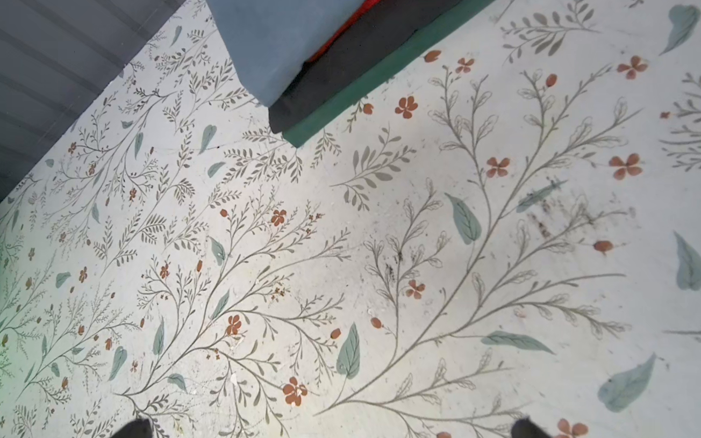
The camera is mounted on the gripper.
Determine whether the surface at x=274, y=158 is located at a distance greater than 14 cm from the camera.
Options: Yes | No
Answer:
Yes
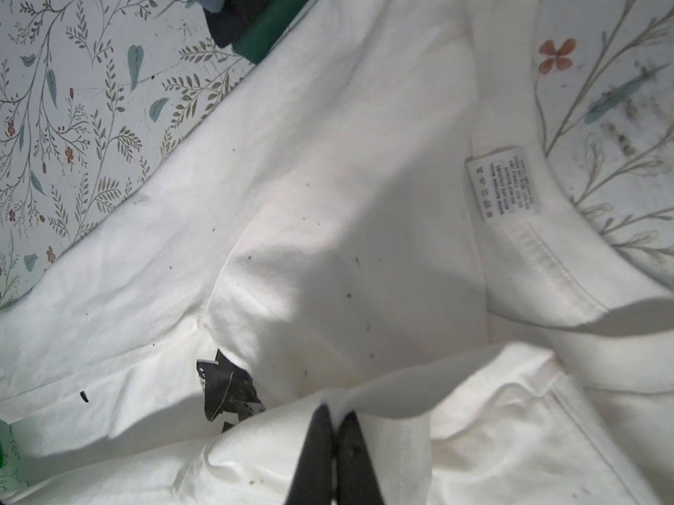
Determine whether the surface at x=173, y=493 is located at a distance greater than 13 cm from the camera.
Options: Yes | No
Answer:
Yes
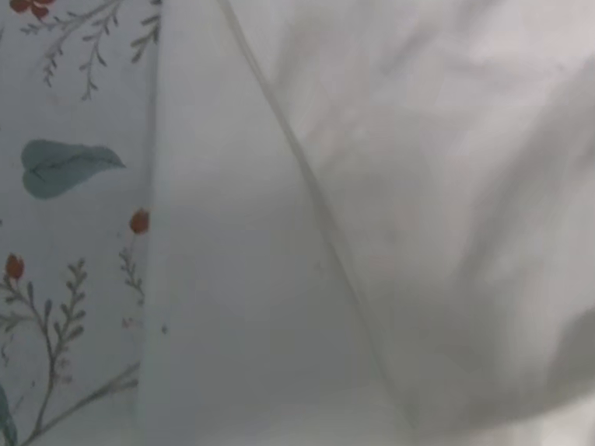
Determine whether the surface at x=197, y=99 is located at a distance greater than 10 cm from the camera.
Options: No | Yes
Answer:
Yes
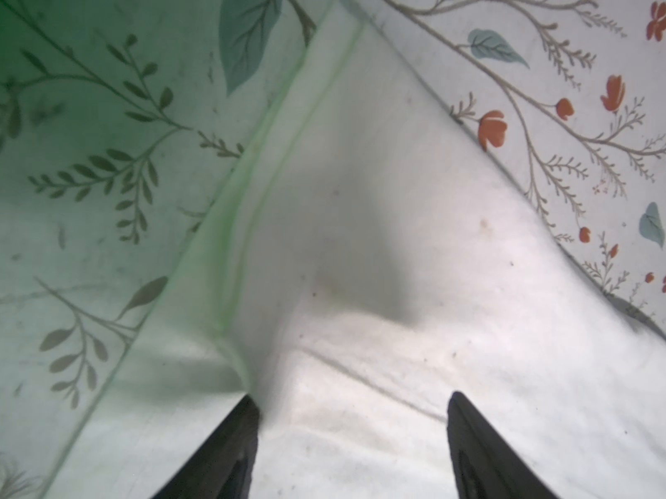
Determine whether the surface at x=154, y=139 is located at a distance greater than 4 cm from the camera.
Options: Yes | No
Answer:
Yes
